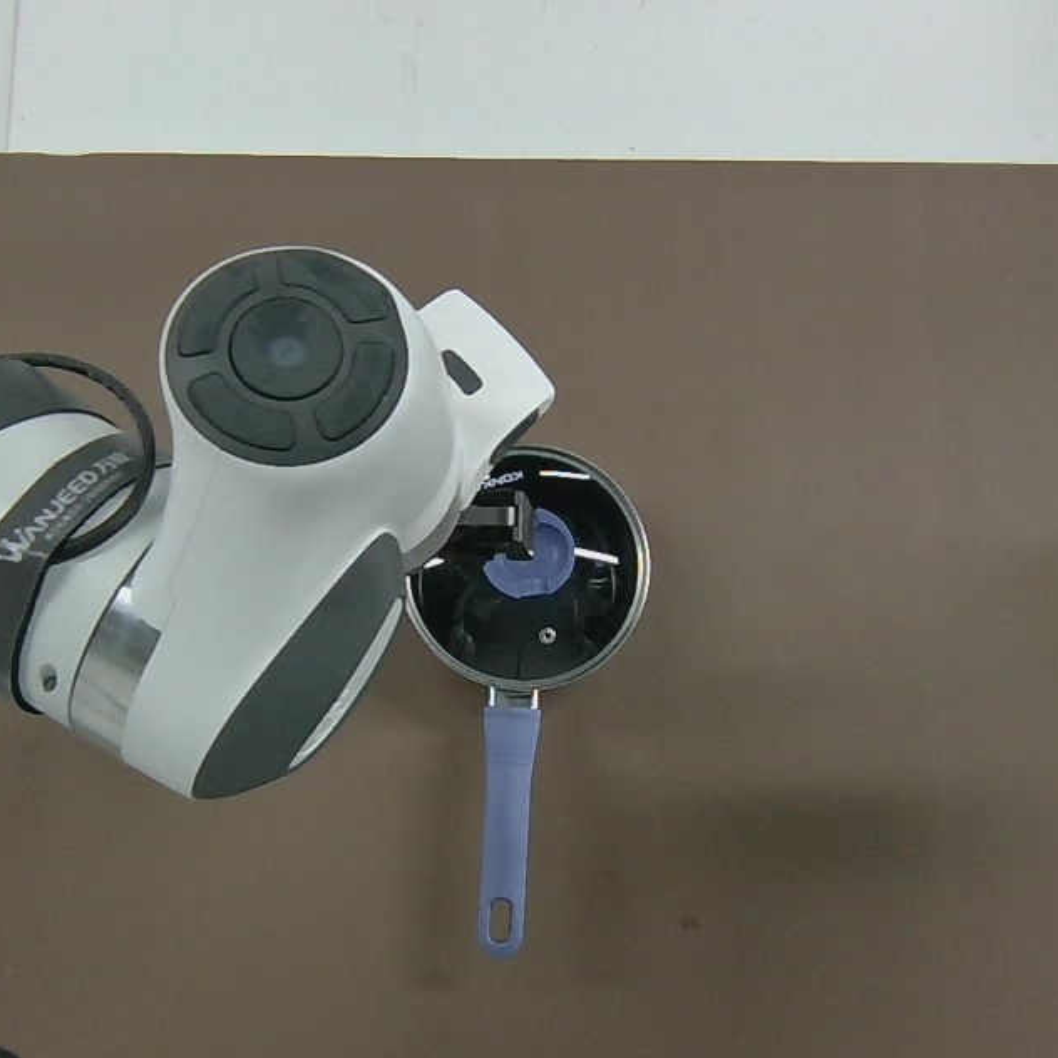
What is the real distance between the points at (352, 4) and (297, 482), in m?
0.780
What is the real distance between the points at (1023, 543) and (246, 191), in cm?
67.6
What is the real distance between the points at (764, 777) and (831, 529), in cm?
20.0
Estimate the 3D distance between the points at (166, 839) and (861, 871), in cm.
51.9
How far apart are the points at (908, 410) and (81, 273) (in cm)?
66.5
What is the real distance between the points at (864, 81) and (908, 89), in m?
0.036
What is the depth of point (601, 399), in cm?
90.1
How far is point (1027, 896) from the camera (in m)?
0.853
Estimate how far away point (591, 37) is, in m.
0.956
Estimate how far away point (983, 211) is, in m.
0.929
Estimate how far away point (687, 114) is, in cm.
94.0
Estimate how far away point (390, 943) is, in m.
0.849
